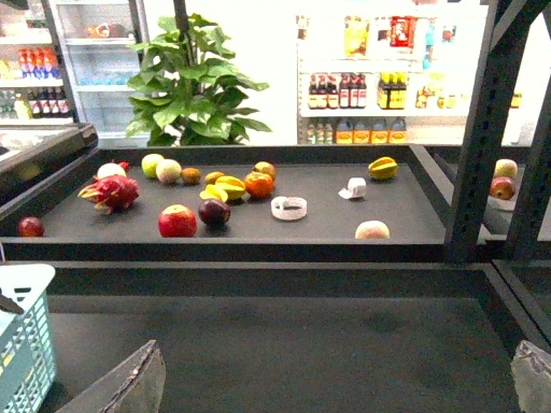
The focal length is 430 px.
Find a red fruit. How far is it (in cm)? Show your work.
Pixel: (114, 193)
Edge pixels: (95, 203), (136, 183)
Apparent size = sqrt((136 - 95)**2 + (203 - 183)**2) = 46 px
Actual size ~ 13.5 cm
Depth = focal length * actual size / apparent size = 430 * 13.5 / 46 = 126.2 cm
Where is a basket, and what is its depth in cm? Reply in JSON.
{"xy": [4, 378], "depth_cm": 51.9}
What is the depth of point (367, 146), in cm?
154.2
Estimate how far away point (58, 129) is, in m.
1.647
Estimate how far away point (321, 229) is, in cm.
110.9
